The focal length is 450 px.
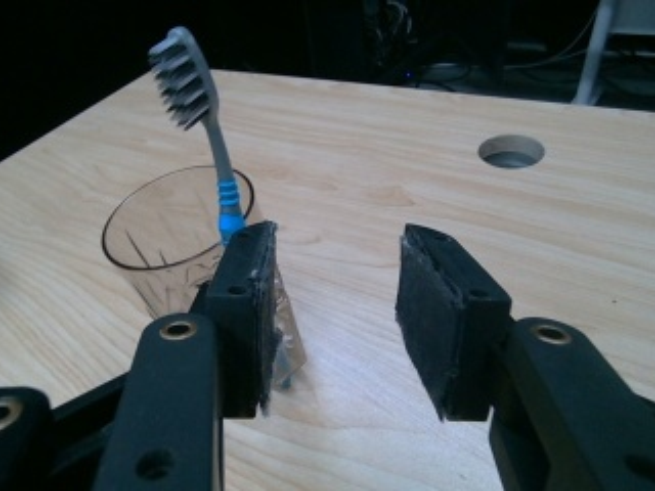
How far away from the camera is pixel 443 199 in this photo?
344 mm

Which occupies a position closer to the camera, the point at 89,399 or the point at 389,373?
the point at 89,399

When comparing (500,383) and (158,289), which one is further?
(158,289)

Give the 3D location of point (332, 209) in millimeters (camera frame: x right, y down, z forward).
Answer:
(4, -29, 356)

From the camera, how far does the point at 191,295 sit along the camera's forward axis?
0.20 m

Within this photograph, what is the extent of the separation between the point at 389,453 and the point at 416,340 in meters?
0.14

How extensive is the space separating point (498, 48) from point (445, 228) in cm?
150.2

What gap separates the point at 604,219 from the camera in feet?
0.99

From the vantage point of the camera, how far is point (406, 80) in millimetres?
1966

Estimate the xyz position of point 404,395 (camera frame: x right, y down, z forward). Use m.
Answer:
(0.040, 0.079, 0.236)

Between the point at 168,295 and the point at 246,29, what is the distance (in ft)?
4.41

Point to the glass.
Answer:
(160,240)

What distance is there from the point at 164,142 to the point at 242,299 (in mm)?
468

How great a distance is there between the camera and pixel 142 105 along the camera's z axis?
22.98 inches

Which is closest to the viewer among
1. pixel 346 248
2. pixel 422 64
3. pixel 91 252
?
pixel 346 248

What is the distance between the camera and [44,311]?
0.33 metres

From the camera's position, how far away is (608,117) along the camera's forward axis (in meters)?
0.39

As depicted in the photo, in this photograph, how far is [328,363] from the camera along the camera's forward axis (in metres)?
0.26
